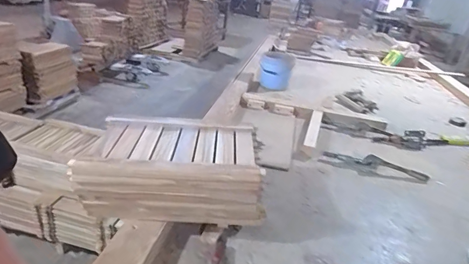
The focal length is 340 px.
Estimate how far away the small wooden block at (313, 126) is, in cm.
165.0
